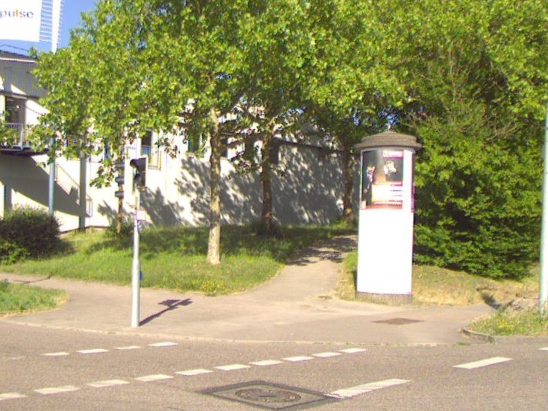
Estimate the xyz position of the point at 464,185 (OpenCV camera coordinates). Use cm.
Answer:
(578, -55, 2482)

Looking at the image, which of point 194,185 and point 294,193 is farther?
point 294,193

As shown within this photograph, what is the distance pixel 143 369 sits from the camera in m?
9.04

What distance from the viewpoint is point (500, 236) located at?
25.3m

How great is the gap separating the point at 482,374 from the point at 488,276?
15.3m

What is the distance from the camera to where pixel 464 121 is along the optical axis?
25.1 m

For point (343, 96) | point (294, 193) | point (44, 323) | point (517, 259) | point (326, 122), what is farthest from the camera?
point (294, 193)

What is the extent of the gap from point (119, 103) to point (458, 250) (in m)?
11.6

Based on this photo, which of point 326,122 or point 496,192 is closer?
point 496,192

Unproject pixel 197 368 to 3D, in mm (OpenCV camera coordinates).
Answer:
(-972, 1995, 9334)

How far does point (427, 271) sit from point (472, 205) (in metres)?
2.48

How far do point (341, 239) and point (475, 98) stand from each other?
36.7 ft

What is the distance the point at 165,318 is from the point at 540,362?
685 centimetres

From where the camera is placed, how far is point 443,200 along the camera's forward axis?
78.8 ft

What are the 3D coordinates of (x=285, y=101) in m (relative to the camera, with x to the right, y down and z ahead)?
(0.27, -3.24, 24.73)

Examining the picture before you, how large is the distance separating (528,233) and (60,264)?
52.4ft

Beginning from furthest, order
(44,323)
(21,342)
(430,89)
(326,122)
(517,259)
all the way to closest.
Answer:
(326,122), (430,89), (517,259), (44,323), (21,342)

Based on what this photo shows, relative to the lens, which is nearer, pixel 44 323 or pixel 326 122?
pixel 44 323

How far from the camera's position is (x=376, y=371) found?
31.9 feet

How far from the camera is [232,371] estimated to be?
30.5 feet

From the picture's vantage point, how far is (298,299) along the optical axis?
19.2 metres

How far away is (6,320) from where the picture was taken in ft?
45.7

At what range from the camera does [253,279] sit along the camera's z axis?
73.3 ft
